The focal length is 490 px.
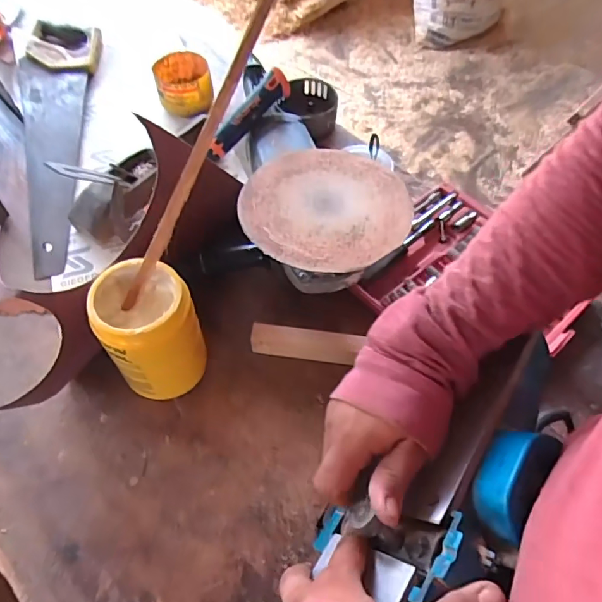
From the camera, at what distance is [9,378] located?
1.833 feet

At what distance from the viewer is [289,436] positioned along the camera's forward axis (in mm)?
531

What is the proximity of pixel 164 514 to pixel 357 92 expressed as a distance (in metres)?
2.047

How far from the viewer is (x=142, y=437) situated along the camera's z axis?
0.523 meters

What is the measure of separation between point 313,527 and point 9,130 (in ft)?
2.504

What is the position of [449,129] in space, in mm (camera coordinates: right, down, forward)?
(606, -699, 1998)

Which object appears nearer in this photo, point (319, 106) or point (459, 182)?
point (319, 106)

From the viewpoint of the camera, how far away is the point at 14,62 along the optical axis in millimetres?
877

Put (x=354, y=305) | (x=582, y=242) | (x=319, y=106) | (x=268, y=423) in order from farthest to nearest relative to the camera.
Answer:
(x=319, y=106) → (x=354, y=305) → (x=268, y=423) → (x=582, y=242)

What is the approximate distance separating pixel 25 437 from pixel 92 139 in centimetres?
47.9

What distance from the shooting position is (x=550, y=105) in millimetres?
2059

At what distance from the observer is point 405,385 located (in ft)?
1.236

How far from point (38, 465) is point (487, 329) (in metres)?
0.456

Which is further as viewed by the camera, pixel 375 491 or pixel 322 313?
pixel 322 313

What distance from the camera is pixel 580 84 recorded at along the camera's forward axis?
2168mm

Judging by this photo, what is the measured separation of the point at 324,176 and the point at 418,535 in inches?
14.16

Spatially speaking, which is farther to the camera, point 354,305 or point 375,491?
point 354,305

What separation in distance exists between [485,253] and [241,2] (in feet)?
8.159

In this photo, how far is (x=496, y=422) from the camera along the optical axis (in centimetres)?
39.6

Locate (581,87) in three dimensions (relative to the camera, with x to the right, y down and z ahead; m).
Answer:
(1.254, -0.954, 2.186)

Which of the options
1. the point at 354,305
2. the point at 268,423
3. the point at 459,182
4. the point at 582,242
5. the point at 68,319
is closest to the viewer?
the point at 582,242

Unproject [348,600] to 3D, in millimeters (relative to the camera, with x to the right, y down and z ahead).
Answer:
(29, 182, 297)

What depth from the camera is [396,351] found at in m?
0.390
